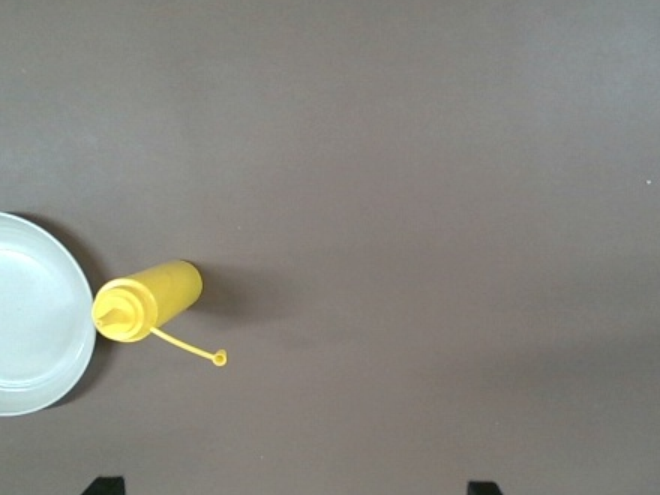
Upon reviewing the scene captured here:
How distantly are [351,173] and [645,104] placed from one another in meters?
0.274

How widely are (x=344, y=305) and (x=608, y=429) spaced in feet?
0.959

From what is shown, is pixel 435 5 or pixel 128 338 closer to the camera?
pixel 128 338

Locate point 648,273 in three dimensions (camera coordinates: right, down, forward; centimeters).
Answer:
(30.3, 2.5, 54.3)

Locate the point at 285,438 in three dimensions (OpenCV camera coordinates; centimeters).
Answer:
(-4.5, 19.3, 57.4)

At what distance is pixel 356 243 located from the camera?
0.549m

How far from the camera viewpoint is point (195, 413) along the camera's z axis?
575 millimetres

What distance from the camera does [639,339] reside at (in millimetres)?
550

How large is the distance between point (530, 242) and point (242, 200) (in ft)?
0.898

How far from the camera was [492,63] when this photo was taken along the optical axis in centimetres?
52.9

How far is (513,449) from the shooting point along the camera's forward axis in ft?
1.859

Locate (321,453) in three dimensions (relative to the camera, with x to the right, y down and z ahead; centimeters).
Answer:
(-0.8, 20.8, 57.4)

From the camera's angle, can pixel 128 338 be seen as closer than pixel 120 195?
Yes

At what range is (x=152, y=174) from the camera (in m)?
0.551

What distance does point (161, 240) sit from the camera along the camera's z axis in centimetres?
55.8

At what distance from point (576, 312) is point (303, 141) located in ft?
1.005

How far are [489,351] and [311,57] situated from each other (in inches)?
12.71

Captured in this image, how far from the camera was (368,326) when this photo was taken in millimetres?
557

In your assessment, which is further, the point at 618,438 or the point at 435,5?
the point at 618,438

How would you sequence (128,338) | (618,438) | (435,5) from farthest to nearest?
(618,438)
(435,5)
(128,338)

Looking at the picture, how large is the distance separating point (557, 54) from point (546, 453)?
382mm

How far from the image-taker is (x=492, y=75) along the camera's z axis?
1.740 feet

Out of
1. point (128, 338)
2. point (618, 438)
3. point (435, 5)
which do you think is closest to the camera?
point (128, 338)
